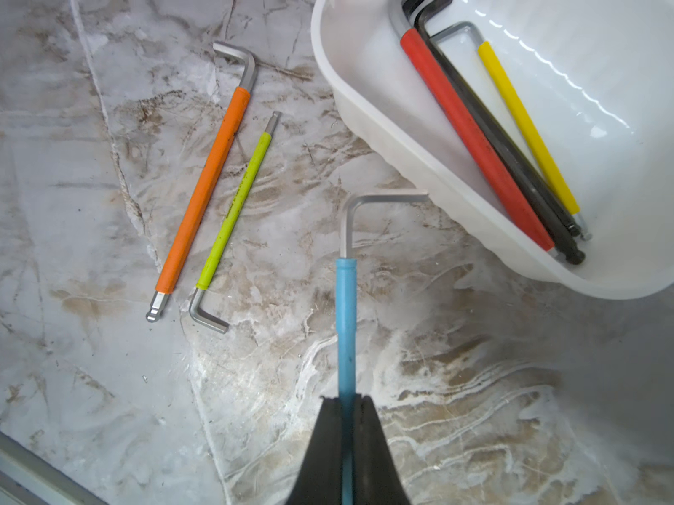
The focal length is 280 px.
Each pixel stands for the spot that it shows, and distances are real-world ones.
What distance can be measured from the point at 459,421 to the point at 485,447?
2.3 cm

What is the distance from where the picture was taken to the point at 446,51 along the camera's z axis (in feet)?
0.739

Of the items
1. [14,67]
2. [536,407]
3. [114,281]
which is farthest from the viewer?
[14,67]

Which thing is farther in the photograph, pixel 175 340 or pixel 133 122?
pixel 133 122

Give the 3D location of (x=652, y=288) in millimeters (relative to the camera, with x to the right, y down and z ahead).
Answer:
(161, 17, 138)

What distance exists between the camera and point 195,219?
0.219m

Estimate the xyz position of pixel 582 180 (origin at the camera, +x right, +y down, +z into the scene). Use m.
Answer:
(0.185, -0.050, 0.205)

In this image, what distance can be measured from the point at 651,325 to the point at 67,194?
0.455 m

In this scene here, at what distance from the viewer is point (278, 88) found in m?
0.234

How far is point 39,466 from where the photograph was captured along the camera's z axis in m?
0.215

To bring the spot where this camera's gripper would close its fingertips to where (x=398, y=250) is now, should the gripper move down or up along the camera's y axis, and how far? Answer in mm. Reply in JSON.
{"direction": "up", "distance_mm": 52}

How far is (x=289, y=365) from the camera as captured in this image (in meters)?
0.209

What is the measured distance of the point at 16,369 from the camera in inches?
8.83

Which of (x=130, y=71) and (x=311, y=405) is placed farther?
(x=130, y=71)

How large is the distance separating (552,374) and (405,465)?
12.0 centimetres

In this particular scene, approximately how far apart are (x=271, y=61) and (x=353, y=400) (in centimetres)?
24.9

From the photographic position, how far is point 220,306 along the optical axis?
21.8cm

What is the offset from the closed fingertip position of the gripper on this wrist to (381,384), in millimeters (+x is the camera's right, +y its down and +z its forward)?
(28, 38, 108)

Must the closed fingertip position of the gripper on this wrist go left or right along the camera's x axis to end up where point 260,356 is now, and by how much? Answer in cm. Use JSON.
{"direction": "left", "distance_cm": 6.0}

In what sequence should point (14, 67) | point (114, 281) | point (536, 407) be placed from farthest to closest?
point (14, 67)
point (114, 281)
point (536, 407)

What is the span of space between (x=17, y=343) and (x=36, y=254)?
0.209 feet

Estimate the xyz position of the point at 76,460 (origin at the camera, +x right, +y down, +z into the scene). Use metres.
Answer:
(-0.188, 0.140, 0.214)

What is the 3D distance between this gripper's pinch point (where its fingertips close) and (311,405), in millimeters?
124

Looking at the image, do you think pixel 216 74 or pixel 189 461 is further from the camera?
pixel 216 74

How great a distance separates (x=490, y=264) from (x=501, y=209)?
0.129 ft

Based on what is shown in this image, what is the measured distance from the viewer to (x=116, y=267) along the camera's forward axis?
0.746 ft

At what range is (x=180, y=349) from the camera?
217 mm
